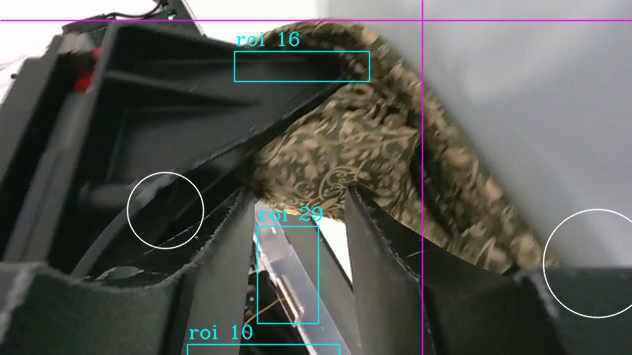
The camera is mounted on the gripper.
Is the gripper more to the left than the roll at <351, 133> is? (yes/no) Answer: Yes
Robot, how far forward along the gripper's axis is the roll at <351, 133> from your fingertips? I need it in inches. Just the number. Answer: 0.3
